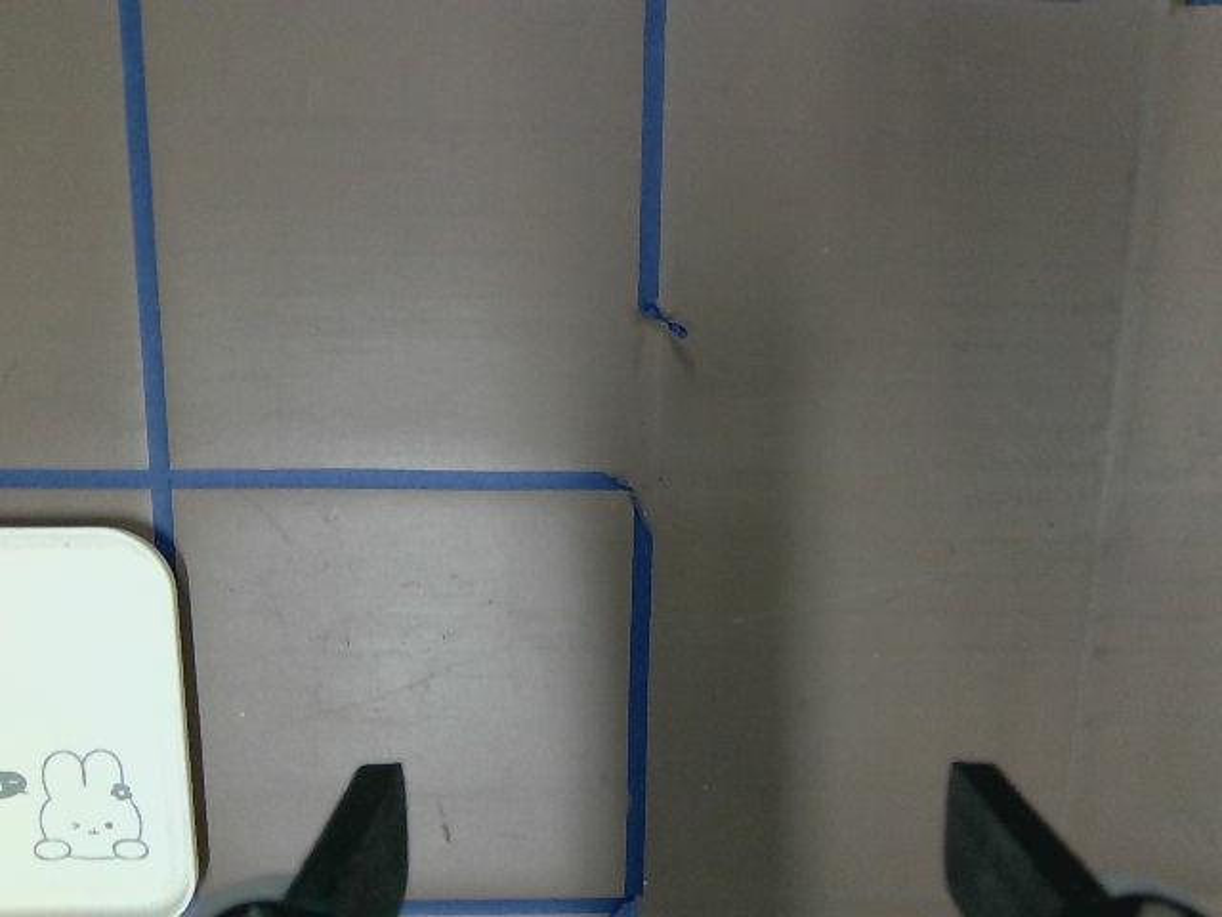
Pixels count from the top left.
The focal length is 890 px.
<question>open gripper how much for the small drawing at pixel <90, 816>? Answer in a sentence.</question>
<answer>The small drawing at pixel <90, 816> is approximately 47 millimeters in width.</answer>
